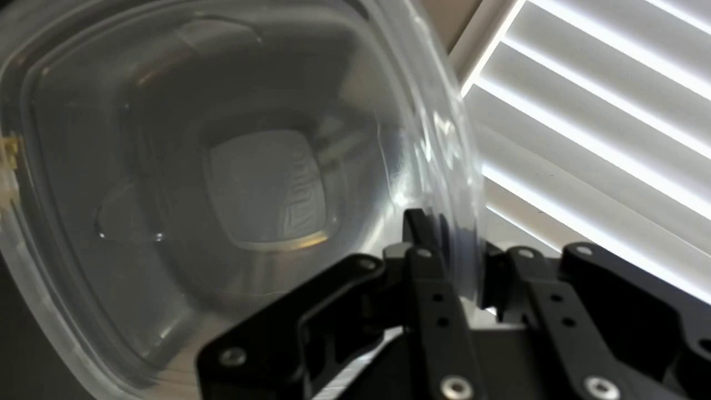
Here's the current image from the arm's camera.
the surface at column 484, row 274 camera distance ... 117 mm
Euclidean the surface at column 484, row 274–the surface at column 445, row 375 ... 52 mm
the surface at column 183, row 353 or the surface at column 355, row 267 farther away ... the surface at column 183, row 353
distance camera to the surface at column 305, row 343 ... 94 mm
